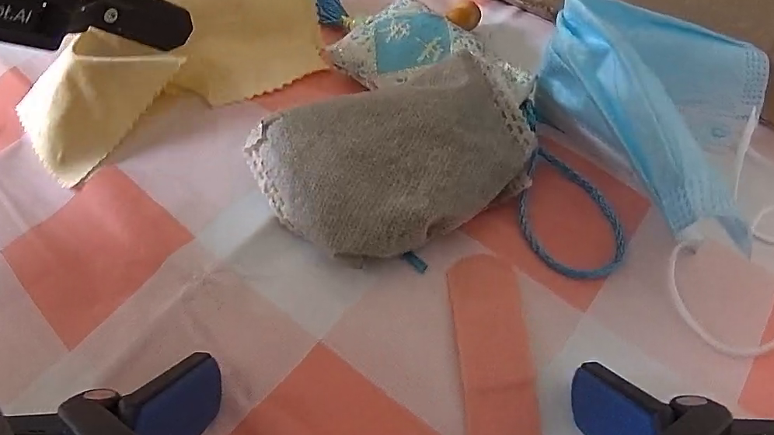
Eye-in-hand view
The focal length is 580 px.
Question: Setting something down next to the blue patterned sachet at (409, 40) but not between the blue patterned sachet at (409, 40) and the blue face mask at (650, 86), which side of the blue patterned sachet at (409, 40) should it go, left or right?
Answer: left

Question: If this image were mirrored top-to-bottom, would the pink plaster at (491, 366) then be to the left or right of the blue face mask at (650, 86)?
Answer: left

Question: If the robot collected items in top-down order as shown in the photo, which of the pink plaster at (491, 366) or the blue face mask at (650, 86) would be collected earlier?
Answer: the blue face mask

